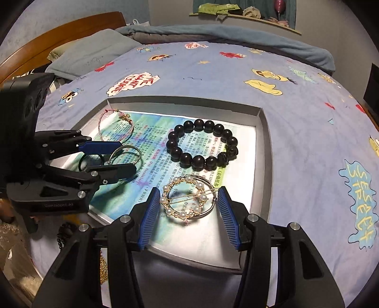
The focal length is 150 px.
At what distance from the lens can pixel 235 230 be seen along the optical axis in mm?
68

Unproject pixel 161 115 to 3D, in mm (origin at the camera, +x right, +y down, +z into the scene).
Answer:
(-44, -68, 239)

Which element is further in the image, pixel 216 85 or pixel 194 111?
pixel 216 85

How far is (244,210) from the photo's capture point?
8.2 centimetres

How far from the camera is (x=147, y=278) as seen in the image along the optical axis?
89 mm

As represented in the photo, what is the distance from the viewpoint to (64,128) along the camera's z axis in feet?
0.898

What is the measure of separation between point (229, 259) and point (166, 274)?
53 millimetres

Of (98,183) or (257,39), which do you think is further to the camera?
(257,39)

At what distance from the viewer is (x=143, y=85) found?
1.143 ft

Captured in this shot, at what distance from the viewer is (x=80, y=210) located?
0.286ft

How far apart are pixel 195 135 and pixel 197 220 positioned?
0.114 metres

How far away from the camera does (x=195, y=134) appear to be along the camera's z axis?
0.651ft

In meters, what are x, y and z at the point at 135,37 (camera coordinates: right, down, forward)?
(-0.438, -1.014, 0.883)

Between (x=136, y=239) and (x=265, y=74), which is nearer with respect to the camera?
(x=136, y=239)

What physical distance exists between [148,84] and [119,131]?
19.3 centimetres

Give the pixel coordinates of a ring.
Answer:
[208, 186]

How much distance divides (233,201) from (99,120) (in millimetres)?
262

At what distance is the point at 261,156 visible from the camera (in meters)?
0.144

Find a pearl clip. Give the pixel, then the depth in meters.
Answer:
(183,199), 0.136 meters
